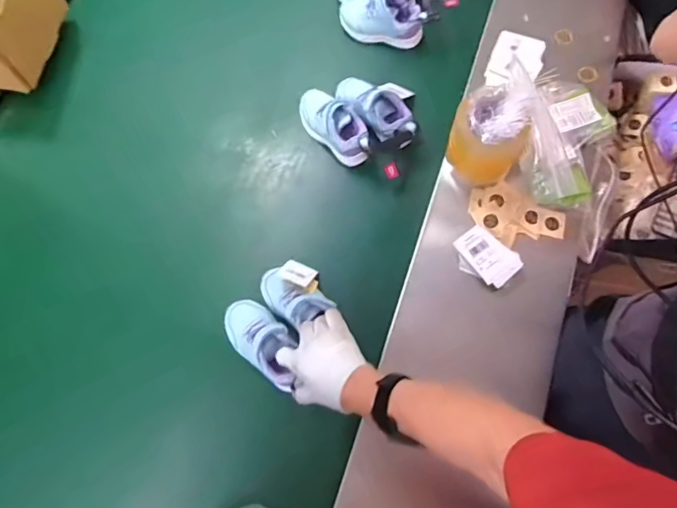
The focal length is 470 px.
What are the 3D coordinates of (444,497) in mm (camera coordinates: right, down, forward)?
(156, 356, 668)

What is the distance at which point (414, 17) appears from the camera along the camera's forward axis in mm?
814

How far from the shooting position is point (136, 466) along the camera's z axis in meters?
0.916

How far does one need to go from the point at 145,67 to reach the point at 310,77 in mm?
389

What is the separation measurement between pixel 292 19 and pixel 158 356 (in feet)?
2.774

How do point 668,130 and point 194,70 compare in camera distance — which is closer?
point 668,130

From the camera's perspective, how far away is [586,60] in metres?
0.800

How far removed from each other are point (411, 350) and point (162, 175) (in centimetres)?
65.6

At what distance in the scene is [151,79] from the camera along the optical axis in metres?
1.053

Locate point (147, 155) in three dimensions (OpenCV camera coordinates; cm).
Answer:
(-40.1, -21.0, 103.6)

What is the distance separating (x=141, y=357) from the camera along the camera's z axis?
961 mm

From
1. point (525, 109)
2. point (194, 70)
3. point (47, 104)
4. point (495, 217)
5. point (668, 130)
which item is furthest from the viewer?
point (194, 70)

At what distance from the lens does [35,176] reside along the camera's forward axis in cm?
86.5

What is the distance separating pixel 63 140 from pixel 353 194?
0.549 meters

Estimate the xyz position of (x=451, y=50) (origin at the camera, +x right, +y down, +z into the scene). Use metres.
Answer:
(0.209, -0.372, 0.852)

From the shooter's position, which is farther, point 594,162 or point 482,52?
point 482,52

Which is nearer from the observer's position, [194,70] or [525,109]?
[525,109]

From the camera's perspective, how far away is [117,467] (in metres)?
0.912

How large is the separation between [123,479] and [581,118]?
102.7cm

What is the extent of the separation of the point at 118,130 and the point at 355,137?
540 millimetres

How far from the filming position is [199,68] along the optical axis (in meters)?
1.121

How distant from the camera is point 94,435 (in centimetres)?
90.7

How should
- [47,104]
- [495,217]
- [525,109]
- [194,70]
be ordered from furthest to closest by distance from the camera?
[194,70]
[47,104]
[495,217]
[525,109]
